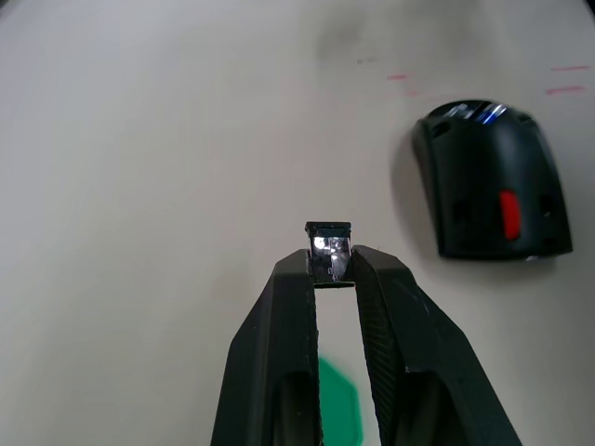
How long does the tiny receiver at (330, 252) measure from end to end? Tell me briefly. I'd say 1.8 cm.
Grasp planning: width of the tiny receiver at (330, 252)? Tell me briefly. I'd say 1.1 cm.
